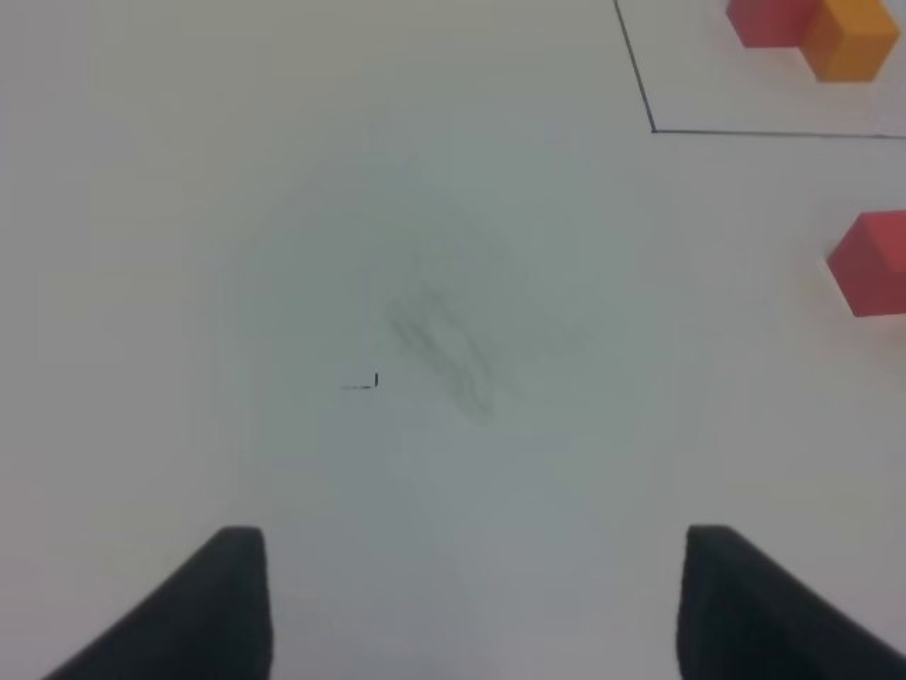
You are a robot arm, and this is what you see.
### How far into the scene is the red block seen at (867, 262), counting from the camera?
I'd say 464 mm.

### For alignment with the red block seen at (867, 262), would you move the gripper left or right?
Confirmed: right.

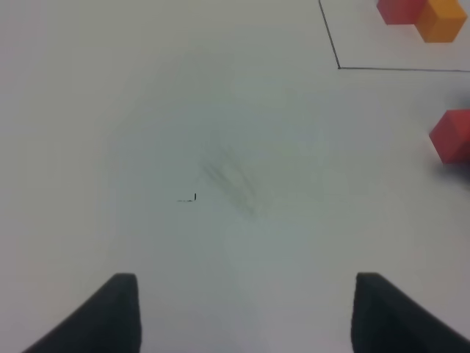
### How far into the scene is the red block seen at (449, 136), counting from the camera?
I'd say 464 mm.

### For alignment with the red block seen at (449, 136), would you move the gripper left or right?
Confirmed: right.

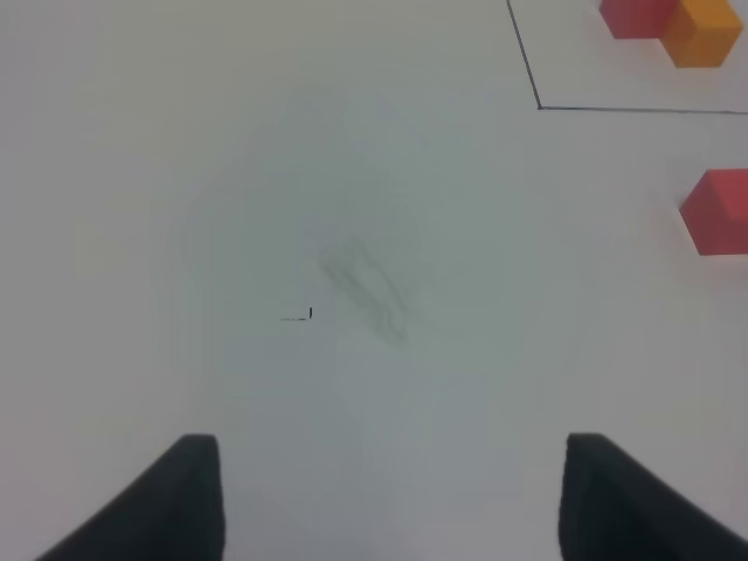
### How far into the scene is the red block seen at (715, 209), counting from the camera?
I'd say 463 mm.

### For alignment with the red block seen at (715, 209), would you move the gripper left or right?
Confirmed: right.

